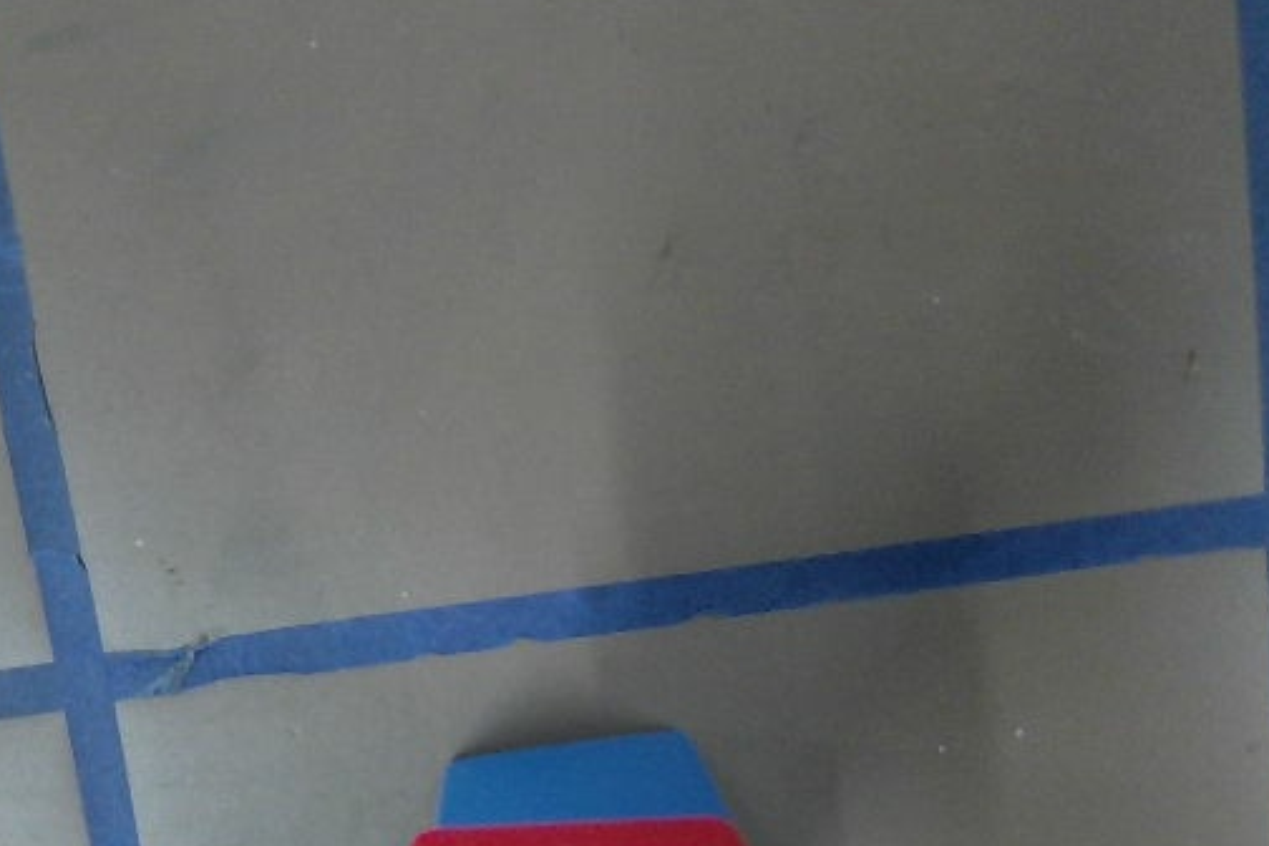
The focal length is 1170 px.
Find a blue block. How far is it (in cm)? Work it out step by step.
Pixel: (638, 776)
Endpoints: (445, 783), (709, 773)
Span in pixels = √((709 - 445)² + (783 - 773)²) = 264 px
Physical span ≈ 4.9 cm
Distance from the camera = focal length × physical span / span in pixels = 1170 × 4.9 / 264 = 21.7 cm
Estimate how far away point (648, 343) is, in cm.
22.0
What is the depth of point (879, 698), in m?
0.229
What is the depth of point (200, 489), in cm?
22.5
